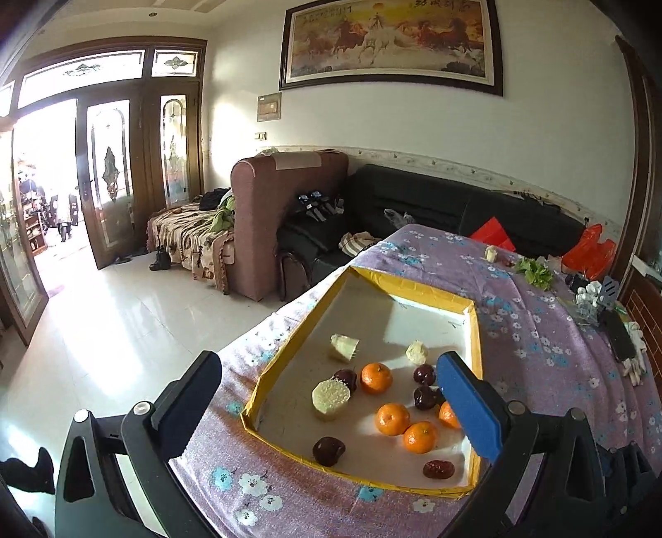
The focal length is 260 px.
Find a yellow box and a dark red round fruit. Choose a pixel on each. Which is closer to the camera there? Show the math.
Yellow box: pixel (396, 286), depth: about 42.6 cm
Dark red round fruit: pixel (348, 376), depth: about 26.5 cm
Comparison: 26.5 < 42.6
Closer to the camera: dark red round fruit
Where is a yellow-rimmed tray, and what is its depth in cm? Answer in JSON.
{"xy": [384, 311], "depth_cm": 40.5}
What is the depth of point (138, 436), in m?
0.046
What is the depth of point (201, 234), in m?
1.661
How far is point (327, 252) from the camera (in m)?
1.413
